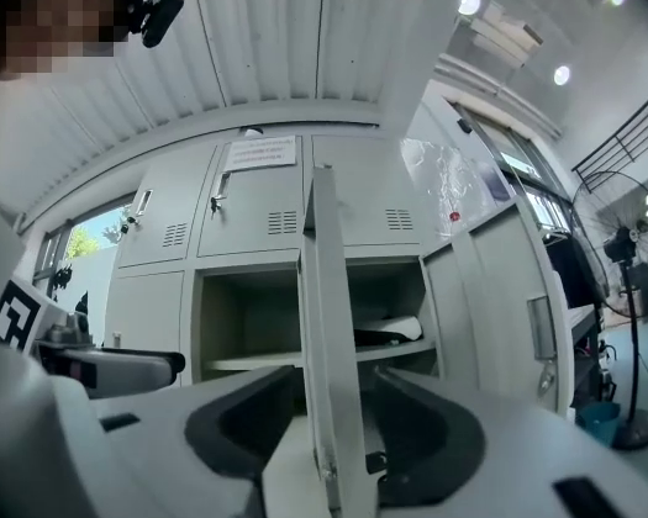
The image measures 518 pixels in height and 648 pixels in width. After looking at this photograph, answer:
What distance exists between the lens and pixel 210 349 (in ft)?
1.277

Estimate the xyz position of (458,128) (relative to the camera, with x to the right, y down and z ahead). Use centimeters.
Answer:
(140.9, -145.5, 155.6)

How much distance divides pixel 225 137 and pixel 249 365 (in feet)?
5.130

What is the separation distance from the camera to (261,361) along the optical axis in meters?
0.326

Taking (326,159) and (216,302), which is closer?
(216,302)

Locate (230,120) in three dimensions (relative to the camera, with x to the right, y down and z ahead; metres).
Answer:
(-0.715, -1.066, 1.203)

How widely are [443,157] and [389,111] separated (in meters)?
0.822

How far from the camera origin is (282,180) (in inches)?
19.41

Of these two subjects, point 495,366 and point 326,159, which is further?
point 326,159

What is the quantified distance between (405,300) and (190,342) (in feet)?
2.025

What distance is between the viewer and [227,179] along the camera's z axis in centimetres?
49.3

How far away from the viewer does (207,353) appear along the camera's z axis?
0.375m

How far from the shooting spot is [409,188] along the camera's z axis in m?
0.506

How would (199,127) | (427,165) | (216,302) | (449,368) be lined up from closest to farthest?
(449,368) < (216,302) < (427,165) < (199,127)

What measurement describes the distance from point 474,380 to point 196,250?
2.151 feet

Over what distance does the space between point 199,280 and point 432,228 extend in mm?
597

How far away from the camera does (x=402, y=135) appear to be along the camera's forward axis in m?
1.360

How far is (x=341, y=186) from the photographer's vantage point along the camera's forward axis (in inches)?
19.32

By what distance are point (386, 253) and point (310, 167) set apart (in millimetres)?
325

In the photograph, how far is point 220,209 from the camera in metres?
0.454

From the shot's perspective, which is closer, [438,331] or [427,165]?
[438,331]

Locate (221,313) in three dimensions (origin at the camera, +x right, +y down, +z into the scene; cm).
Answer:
(-30.2, 15.5, 50.0)

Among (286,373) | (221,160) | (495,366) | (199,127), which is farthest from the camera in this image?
(199,127)
